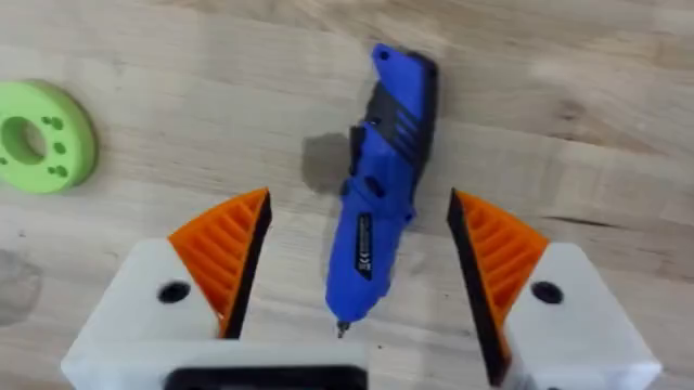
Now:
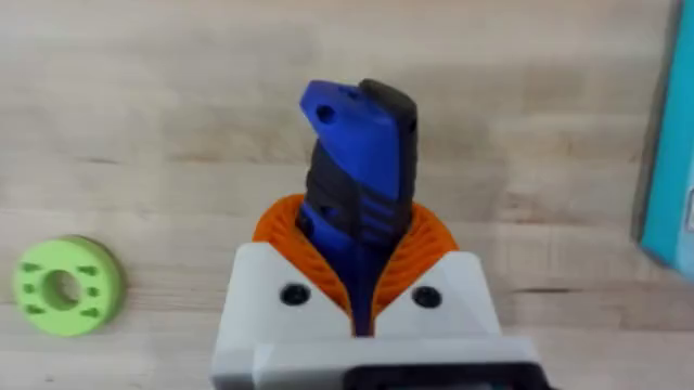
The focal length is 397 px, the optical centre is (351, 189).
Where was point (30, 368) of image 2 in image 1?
[1, 222]
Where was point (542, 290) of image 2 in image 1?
[576, 222]
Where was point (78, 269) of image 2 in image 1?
[42, 119]
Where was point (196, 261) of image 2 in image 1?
[180, 131]
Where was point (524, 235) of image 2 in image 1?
[572, 154]
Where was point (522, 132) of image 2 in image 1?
[605, 20]
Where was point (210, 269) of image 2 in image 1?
[196, 142]
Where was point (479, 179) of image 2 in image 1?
[534, 76]
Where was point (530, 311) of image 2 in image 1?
[556, 242]
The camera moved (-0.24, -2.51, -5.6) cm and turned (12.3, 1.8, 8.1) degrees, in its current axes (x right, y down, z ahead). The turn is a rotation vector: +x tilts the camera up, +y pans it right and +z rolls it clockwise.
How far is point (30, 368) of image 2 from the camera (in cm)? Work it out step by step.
Same point in image 1: (1, 222)
Lens distortion: small
Corrected for the turn = (1, 222) rotated by (-12.3, -1.8, -8.1) degrees = (-28, 368)
Parallax in x = -28 - 30 = -58 px
Pixels from centre = -28 - 351 = -379 px
Depth = (focal length * move right - pixels from centre * move ahead) / parallax = (397 * (-0.24) - (-379) * (-5.6)) / (-58) = (-95.28 - 2122.4) / (-58) = -2217.68 / (-58) = 38.2 cm
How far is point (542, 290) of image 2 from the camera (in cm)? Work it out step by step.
Same point in image 1: (576, 222)
Lens distortion: small
Corrected for the turn = (576, 222) rotated by (-12.3, -1.8, -8.1) degrees = (575, 277)
Parallax in x = 575 - 542 = 33 px
Pixels from centre = 575 - 351 = 224 px
Depth = (focal length * move right - pixels from centre * move ahead) / parallax = (397 * (-0.24) - 224 * (-5.6)) / 33 = (-95.28 - (-1254.4)) / 33 = 1159.12 / 33 = 35.1 cm
